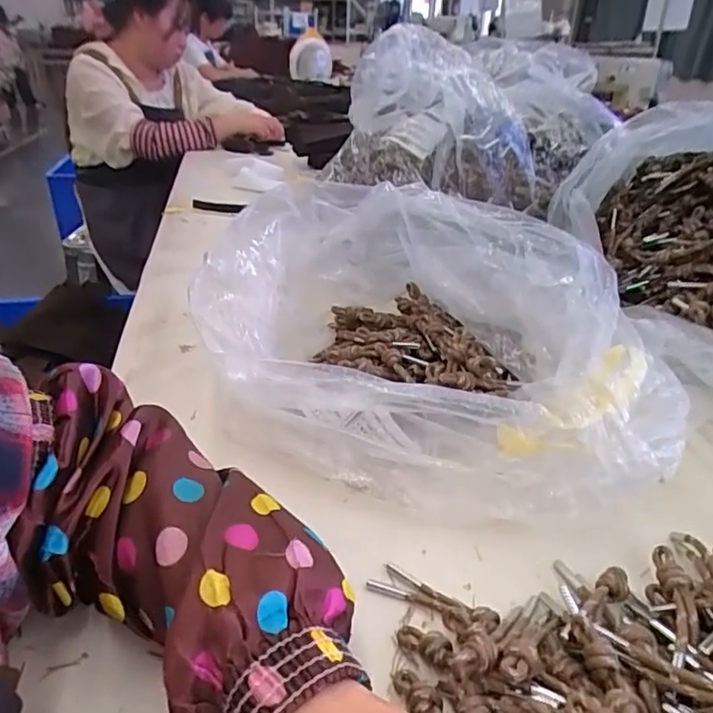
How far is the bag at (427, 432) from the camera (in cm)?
46.9
